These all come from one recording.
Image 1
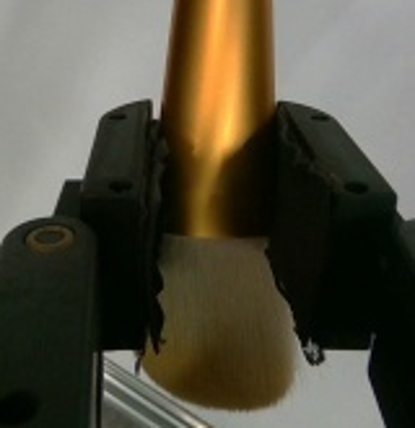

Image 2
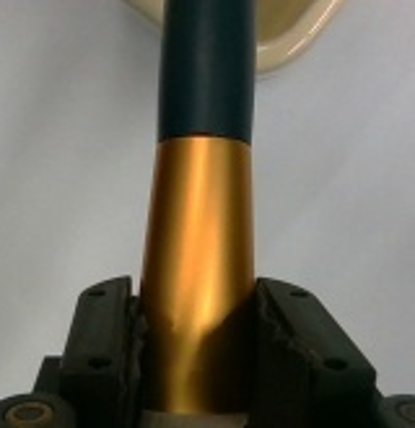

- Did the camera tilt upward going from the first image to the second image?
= yes
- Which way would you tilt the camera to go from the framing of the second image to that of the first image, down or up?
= down
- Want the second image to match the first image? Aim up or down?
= down
